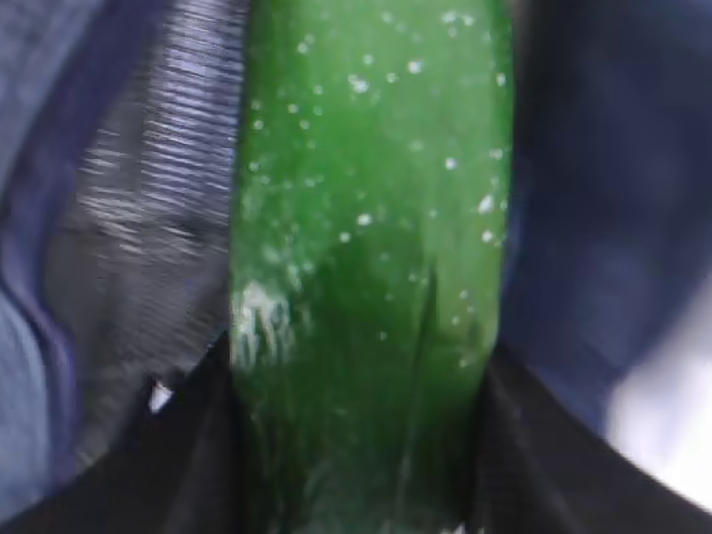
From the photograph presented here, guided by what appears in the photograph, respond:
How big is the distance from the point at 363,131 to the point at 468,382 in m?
0.037

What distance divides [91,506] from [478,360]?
5.0 cm

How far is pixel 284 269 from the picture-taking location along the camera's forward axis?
0.083 metres

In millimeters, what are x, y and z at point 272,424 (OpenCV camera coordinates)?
(-11, 20, 88)

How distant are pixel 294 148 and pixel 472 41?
0.082 ft

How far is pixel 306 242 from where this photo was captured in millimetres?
82

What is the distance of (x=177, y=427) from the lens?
3.36 inches

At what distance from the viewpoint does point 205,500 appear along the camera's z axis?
0.079 m

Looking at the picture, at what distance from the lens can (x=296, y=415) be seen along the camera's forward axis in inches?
3.44

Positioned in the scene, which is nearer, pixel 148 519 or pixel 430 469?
pixel 148 519

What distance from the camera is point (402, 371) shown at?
0.086 m

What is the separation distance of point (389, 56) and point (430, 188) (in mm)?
16

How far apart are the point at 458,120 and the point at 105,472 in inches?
2.26

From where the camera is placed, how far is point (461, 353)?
8.8cm

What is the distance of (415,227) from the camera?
0.082 m

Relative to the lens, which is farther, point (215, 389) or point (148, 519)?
point (215, 389)

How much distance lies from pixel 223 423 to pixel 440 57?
0.054 meters

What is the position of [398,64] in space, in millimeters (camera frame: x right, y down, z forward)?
(5, -24, 78)

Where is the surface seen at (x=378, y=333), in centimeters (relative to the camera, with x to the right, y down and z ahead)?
(0.3, 0.8, 8.5)

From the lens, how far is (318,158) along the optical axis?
0.080 metres
